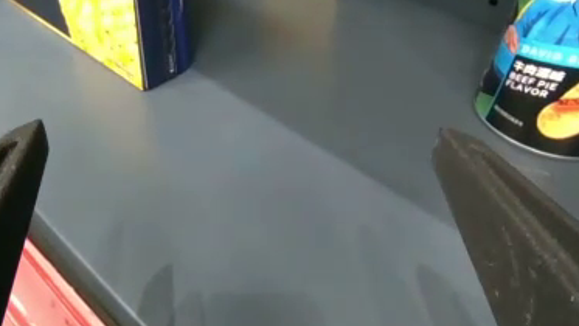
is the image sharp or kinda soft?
A bit soft and low-res
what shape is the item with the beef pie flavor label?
It's a cylinder, like a can or canister.
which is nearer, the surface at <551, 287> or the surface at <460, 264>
surface at <551, 287>
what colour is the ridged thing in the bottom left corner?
Red, a bit pinkish
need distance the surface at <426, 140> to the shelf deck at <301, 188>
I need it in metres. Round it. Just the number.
0.08
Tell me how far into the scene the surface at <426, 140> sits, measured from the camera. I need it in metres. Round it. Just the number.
0.30
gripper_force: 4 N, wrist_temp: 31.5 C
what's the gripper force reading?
4 N
